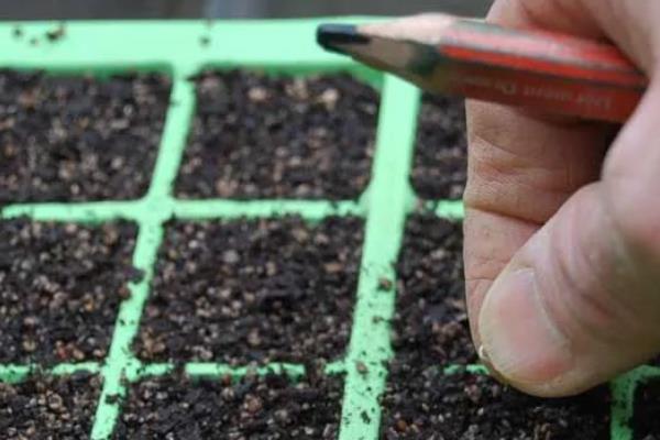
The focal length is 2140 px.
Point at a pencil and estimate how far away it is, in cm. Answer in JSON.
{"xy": [495, 64], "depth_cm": 29.6}
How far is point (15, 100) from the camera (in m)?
0.43
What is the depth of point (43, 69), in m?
0.44
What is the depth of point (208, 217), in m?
0.40
